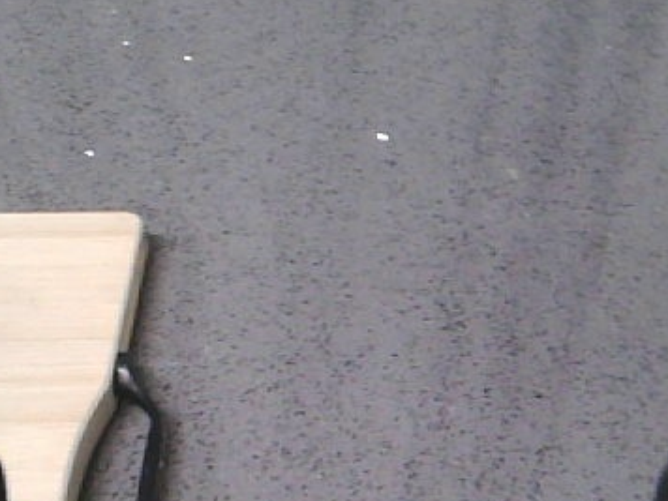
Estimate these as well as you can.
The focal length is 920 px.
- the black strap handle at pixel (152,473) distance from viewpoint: 325 mm
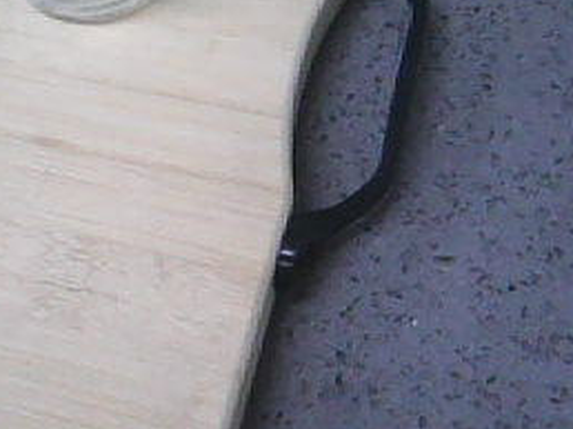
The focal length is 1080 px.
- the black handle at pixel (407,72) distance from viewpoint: 266 mm
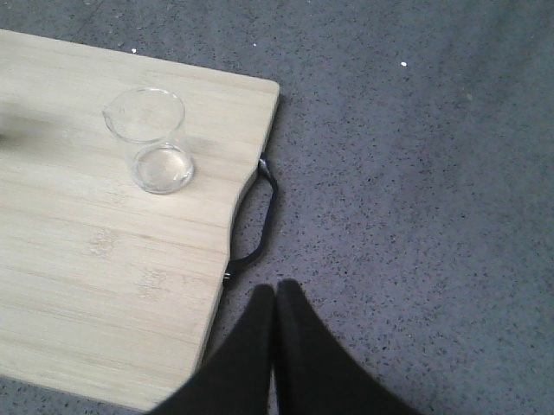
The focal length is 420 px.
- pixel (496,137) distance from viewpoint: 382 mm
